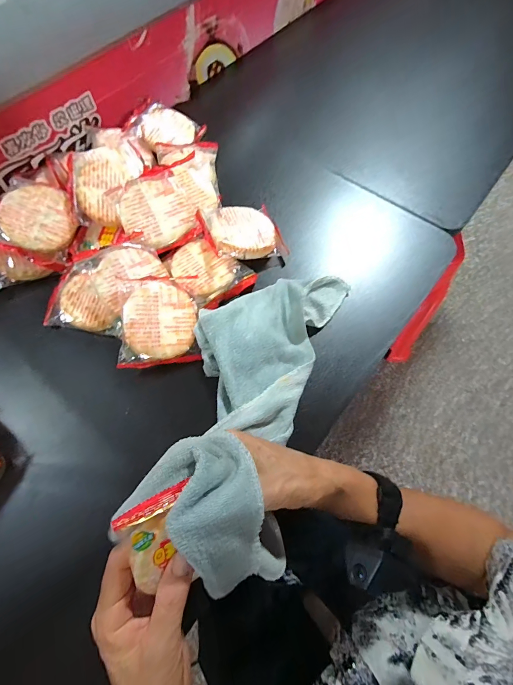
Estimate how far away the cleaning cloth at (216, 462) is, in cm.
32.6
